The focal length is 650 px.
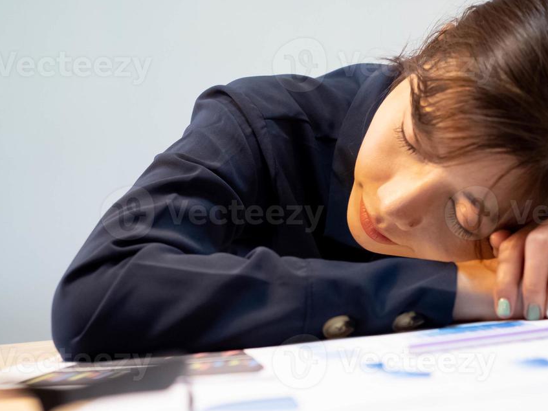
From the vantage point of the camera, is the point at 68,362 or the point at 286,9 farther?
the point at 286,9

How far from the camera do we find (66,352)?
1.54 feet

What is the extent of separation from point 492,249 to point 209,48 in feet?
2.79

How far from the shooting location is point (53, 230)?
1.31 metres

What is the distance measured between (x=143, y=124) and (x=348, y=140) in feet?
2.23

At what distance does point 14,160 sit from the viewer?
130 cm

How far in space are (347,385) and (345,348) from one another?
0.09 meters

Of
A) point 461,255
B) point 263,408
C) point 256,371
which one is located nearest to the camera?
point 263,408

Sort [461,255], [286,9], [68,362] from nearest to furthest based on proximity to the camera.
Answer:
[68,362] → [461,255] → [286,9]

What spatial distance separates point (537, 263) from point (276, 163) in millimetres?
314

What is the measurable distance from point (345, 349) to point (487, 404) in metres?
0.13

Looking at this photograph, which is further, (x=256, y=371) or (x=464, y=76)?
(x=464, y=76)

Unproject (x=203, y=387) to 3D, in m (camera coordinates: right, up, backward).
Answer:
(-0.04, -0.09, -0.33)

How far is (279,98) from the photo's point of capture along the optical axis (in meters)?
0.72

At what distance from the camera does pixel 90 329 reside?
0.45 metres

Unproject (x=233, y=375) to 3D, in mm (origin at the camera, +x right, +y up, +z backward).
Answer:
(-22, -93, -353)

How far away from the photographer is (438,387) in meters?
0.32

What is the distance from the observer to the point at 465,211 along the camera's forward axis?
0.53 m

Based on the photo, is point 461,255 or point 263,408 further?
point 461,255

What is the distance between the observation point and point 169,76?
50.2 inches

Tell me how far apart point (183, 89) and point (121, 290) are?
88 cm

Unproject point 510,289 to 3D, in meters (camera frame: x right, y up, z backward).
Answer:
(0.18, -0.06, -0.47)

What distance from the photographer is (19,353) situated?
58 centimetres
